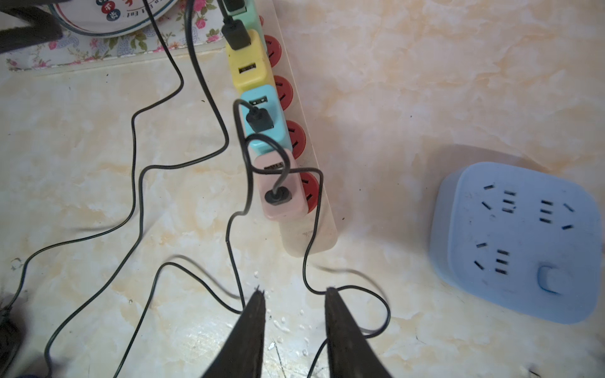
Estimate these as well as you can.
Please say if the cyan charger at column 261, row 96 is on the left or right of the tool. left
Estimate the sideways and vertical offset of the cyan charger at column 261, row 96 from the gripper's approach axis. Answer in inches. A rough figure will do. 1 to the left, 3 up
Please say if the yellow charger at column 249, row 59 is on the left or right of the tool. left
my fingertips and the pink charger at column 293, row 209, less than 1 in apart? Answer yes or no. No.
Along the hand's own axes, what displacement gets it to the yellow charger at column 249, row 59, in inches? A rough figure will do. 1 to the left, 4 up, 4 forward
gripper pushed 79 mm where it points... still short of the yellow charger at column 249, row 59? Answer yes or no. Yes.
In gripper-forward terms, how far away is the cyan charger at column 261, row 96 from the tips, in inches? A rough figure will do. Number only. 4
